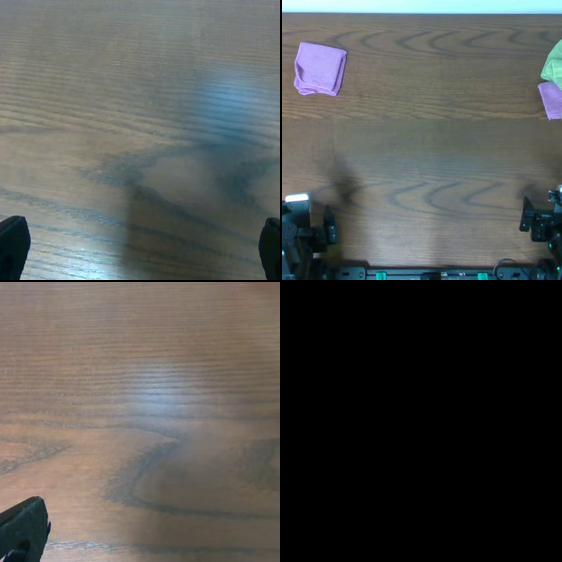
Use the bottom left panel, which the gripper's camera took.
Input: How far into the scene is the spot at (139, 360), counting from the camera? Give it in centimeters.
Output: 22.6 cm
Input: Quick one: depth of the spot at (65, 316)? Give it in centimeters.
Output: 25.1 cm
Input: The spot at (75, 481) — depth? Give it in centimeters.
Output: 18.9 cm
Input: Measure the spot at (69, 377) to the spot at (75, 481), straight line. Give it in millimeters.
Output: 84 mm
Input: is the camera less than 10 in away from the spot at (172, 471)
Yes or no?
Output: yes
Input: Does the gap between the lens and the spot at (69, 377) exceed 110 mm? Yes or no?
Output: yes
